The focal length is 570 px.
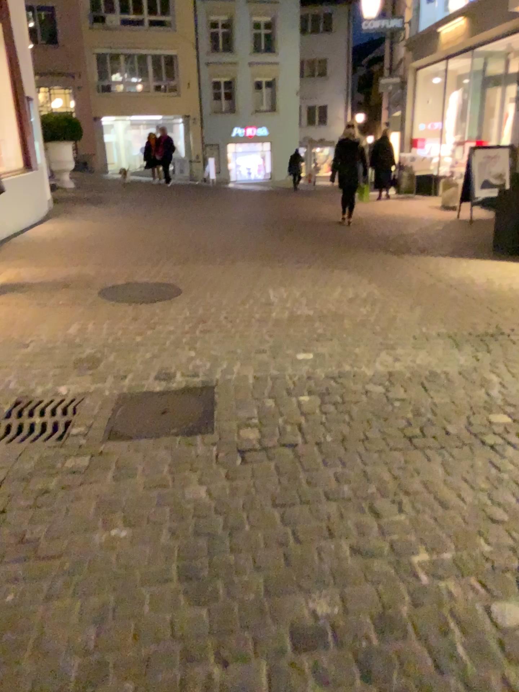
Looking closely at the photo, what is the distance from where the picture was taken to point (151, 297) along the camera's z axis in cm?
487

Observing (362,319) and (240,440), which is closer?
(240,440)

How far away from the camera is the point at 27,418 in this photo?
282 centimetres

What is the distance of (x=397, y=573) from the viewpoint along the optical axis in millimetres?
1712

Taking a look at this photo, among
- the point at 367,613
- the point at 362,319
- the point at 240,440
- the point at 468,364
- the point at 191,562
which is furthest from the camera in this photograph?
the point at 362,319

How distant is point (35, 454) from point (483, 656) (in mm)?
1918

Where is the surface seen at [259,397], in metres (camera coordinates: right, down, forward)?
(0.01, 0.31, 2.95)

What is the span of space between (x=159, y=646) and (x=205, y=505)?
60 cm

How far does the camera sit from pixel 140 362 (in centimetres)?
351

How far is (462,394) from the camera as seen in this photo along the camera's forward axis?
3.00 metres

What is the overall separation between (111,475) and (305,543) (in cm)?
89

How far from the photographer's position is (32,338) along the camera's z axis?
13.1ft

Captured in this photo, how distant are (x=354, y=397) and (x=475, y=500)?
3.22 feet

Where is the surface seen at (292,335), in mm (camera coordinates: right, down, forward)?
(232, -22, 3939)

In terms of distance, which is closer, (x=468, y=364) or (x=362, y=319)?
(x=468, y=364)

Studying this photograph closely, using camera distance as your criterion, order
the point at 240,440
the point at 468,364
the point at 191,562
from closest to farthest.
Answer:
the point at 191,562 < the point at 240,440 < the point at 468,364

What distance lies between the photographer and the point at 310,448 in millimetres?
2436

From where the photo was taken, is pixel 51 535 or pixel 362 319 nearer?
pixel 51 535

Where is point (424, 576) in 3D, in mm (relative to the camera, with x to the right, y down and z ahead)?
(494, 706, 1693)

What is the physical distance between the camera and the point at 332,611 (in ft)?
5.19

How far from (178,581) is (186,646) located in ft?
0.79

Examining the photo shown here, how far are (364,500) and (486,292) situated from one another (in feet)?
11.0

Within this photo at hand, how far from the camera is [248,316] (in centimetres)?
440
